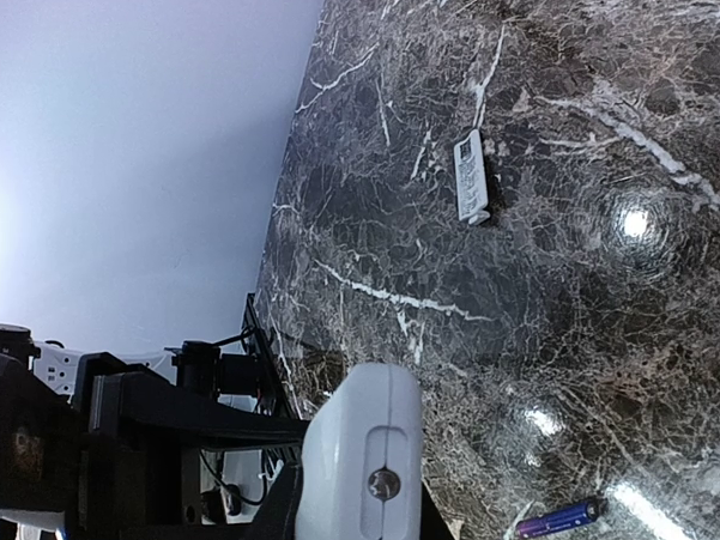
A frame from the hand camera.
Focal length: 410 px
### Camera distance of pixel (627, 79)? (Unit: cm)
around 14.1 centimetres

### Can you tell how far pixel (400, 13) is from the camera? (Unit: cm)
around 34.1 centimetres

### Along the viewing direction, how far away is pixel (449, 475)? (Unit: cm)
around 21.8 centimetres

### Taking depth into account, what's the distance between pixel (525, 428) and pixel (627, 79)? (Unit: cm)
around 16.7 centimetres

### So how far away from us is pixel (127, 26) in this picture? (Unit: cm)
around 51.9 centimetres

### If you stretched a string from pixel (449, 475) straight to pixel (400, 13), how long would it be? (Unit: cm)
around 38.7 centimetres

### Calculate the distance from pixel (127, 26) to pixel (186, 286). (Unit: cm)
around 48.0 centimetres

